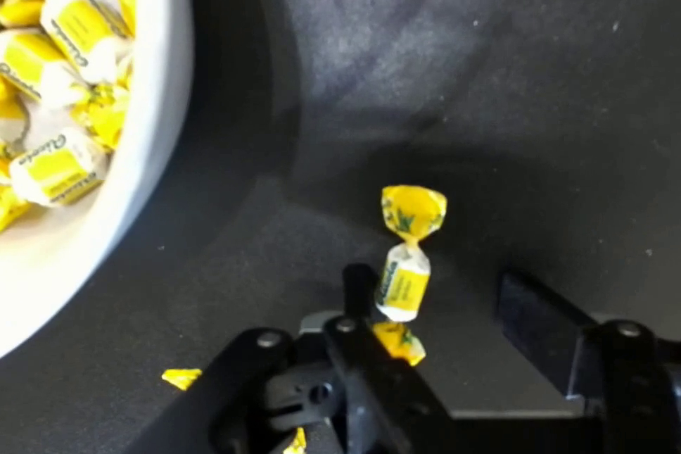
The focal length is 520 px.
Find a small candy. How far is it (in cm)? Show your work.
Pixel: (60, 169)
Edge pixels: (20, 195), (100, 145)
Apparent size = sqrt((100 - 20)^2 + (195 - 145)^2) = 94 px
Real size: about 2.5 cm
Depth = focal length * real size / apparent size = 520 * 2.5 / 94 = 13.8 cm
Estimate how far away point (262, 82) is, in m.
0.158
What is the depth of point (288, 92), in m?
0.158
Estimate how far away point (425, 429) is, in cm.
8.2
